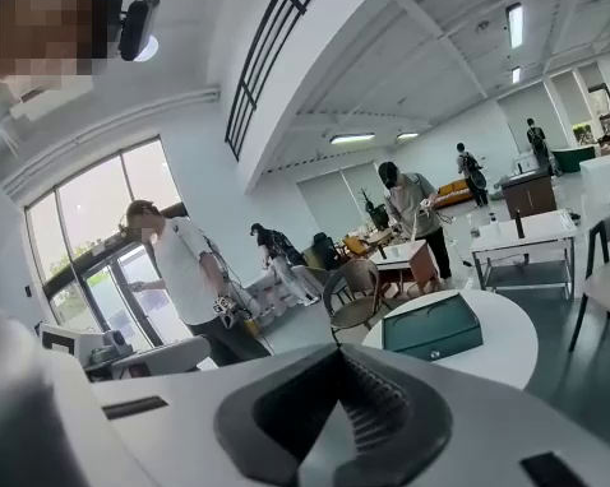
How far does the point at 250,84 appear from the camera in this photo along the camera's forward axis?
243.9 cm

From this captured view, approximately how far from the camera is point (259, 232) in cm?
322.7

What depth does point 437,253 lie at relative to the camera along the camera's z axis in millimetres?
1862

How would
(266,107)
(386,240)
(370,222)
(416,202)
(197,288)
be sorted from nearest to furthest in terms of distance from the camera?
(197,288), (416,202), (266,107), (386,240), (370,222)

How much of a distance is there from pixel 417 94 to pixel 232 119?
364.2 cm

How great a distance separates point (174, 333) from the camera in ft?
10.95

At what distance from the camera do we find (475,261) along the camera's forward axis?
1.03m

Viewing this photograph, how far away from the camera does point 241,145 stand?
352.0cm

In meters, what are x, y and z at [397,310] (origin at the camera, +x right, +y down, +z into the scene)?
(0.345, 0.257, 0.646)

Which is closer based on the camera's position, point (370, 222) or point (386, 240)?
point (386, 240)

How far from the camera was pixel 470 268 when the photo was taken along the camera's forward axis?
1.90 m

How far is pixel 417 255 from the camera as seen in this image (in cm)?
160.3

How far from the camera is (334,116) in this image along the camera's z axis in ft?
9.41

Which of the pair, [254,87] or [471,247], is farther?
[254,87]

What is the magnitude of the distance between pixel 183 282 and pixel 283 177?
12.503 ft

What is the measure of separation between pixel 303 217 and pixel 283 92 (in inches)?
117.09

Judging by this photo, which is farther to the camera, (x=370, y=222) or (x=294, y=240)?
(x=370, y=222)

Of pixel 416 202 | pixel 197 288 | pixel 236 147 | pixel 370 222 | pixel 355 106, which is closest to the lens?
pixel 197 288

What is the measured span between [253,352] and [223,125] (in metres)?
4.75

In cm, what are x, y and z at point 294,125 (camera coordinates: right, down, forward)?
(-20.1, -167.3, 254.0)

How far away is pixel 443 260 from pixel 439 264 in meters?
0.07

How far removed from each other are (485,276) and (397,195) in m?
1.13

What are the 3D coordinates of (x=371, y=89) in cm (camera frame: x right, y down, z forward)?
(88.5, -229.1, 229.4)
